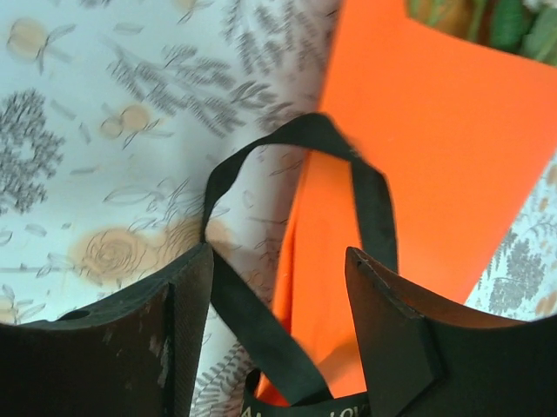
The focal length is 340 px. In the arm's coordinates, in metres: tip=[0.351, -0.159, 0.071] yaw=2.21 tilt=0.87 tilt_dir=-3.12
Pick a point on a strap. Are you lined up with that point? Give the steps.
Strap: at (275, 352)
Spot straight below the gripper: (221, 225)
Error right in the image ≈ 0.011 m
Error up in the image ≈ -0.064 m
Image right, in the arm's axes = (cos(yaw), sin(yaw)) = (cos(2.21), sin(2.21)) = (-0.597, 0.803)
Image up, in the arm's axes = (-sin(yaw), cos(yaw)) = (-0.803, -0.597)
Move = error right · image right + error up · image up = 0.011 · (-0.597, 0.803) + (-0.064) · (-0.803, -0.597) = (0.045, 0.047) m
New position = tip + move = (0.351, -0.159) + (0.045, 0.047) = (0.396, -0.112) m
Length of the move = √(0.045² + 0.047²) = 0.065 m
Lined up (within 0.02 m)? 0.065 ≥ 0.02, so no
